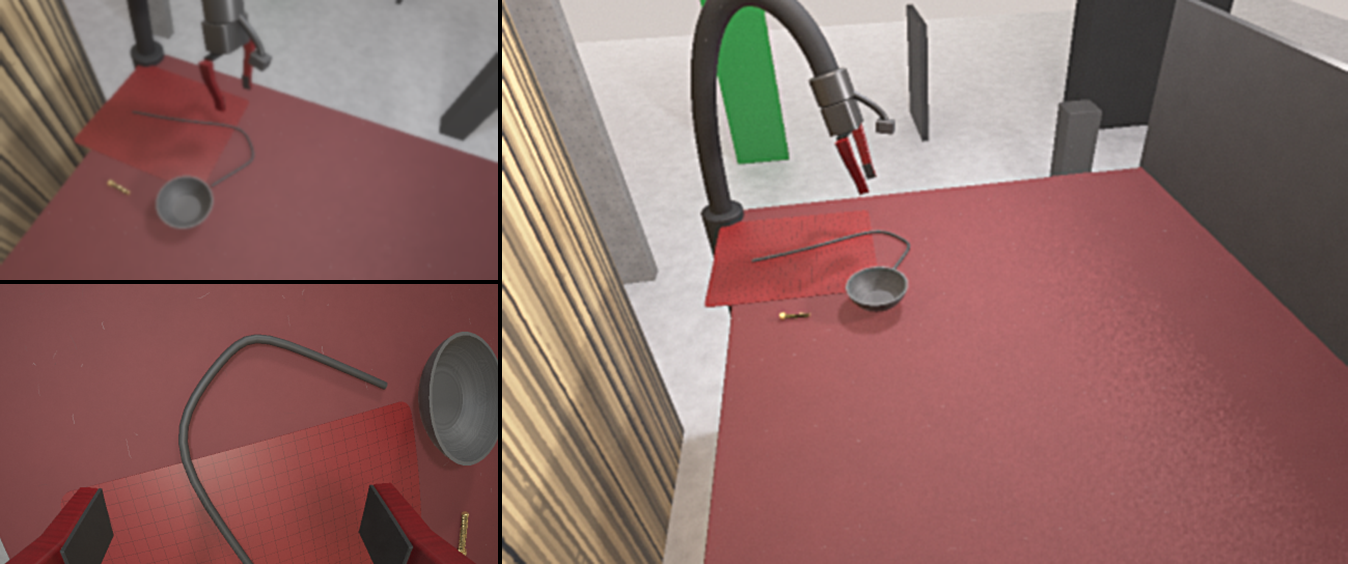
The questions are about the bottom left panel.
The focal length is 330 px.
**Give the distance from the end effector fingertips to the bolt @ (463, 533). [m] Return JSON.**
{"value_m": 0.299}

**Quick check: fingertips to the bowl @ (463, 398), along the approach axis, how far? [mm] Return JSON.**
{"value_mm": 162}

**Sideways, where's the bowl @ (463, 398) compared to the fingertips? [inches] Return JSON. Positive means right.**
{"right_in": 8.5}

